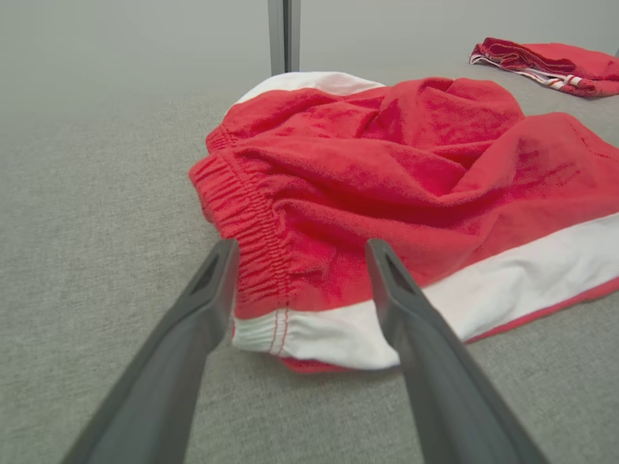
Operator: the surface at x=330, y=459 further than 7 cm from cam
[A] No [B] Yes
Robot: [B] Yes
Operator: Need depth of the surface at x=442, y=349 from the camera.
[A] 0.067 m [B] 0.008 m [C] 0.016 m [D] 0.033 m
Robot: [A] 0.067 m
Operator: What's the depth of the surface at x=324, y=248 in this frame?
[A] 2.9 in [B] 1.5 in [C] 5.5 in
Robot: [C] 5.5 in
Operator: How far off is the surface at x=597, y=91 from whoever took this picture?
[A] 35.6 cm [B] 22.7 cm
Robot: [A] 35.6 cm
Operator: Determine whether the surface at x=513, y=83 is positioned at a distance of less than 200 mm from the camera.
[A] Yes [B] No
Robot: [B] No
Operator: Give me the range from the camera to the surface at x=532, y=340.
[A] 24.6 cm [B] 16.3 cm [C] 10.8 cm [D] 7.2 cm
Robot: [B] 16.3 cm
